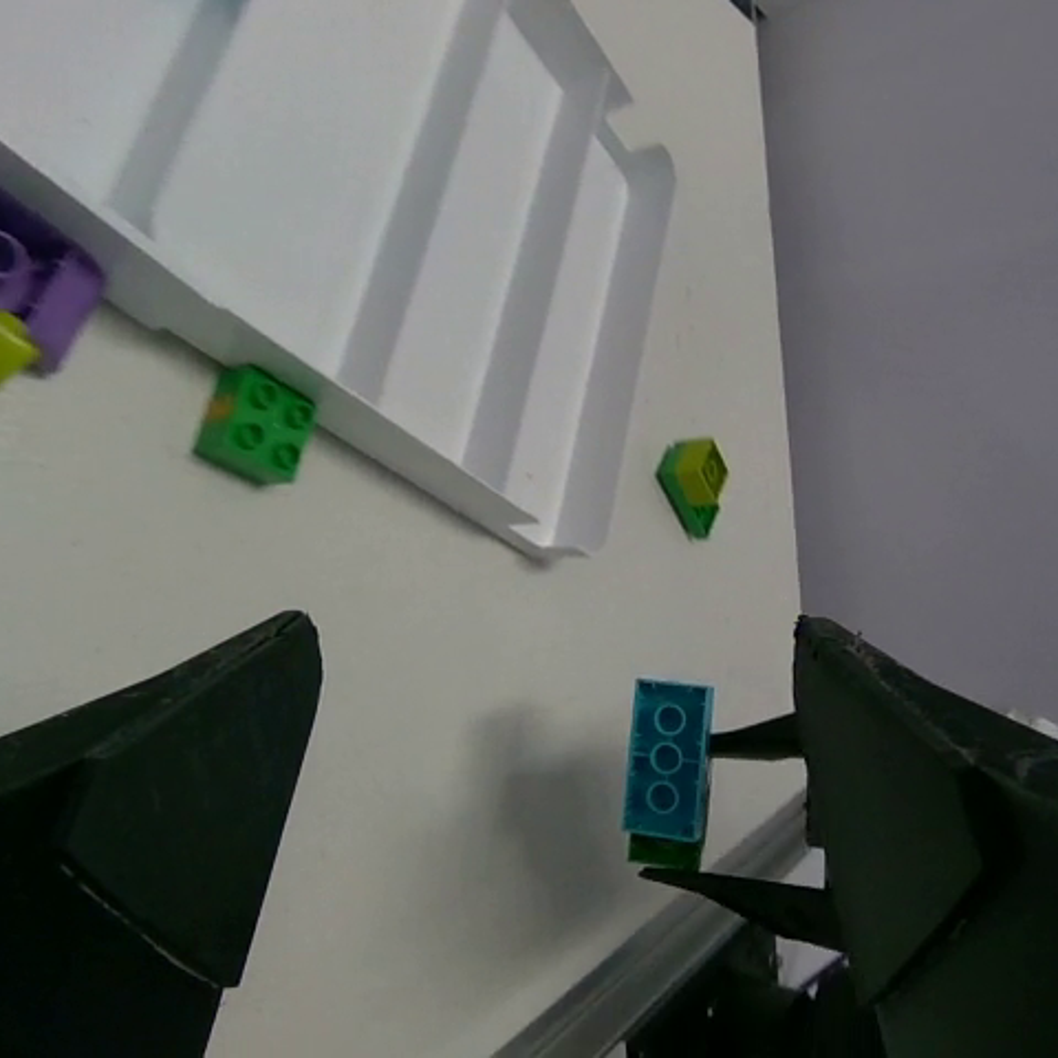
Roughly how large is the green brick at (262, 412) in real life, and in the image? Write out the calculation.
Physical size: about 3.6 cm
Endpoints: (238, 473), (277, 379)
Size in the image = sqrt((277 - 238)^2 + (473 - 379)^2) = 102 px
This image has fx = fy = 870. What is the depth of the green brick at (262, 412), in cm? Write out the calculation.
Depth = focal length * physical size / size in the image = 870 * 3.6 / 102 = 30.7 cm
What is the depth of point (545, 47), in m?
0.47
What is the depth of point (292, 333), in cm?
33.4
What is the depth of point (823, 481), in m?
0.80
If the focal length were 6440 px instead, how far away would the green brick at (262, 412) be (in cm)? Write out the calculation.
Depth = focal length * physical size / size in the image = 6440 * 3.6 / 102 = 227.3 cm
